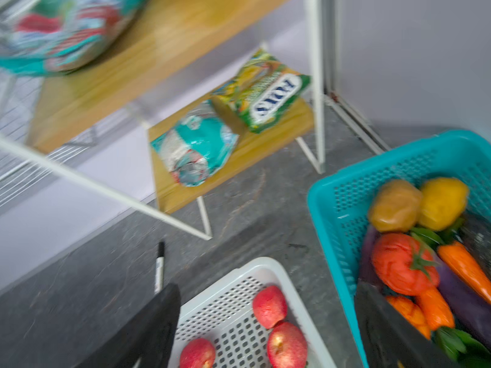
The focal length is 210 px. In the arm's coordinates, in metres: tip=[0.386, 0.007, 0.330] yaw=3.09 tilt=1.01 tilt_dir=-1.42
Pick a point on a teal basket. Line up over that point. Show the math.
Teal basket: pixel (416, 149)
Going straight down, the gripper lands at: (320, 298)
Offset right in the image ≈ 0.175 m
Offset up in the image ≈ 0.184 m
Image right, in the arm's axes = (cos(yaw), sin(yaw)) = (cos(3.09), sin(3.09)) = (-0.999, 0.052)
Image up, in the arm's axes = (-sin(yaw), cos(yaw)) = (-0.052, -0.999)
Move = offset right × image right + offset up × image up = 0.175 × (-0.999, 0.052) + 0.184 × (-0.052, -0.999) = (-0.184, -0.175) m
Goal = tip + move = (0.386, 0.007) + (-0.184, -0.175) = (0.202, -0.168) m
Length of the move = √((-0.184)² + (-0.175)²) = 0.254 m
Lined up already (within 0.02 m)? 0.254 ≥ 0.02, so no
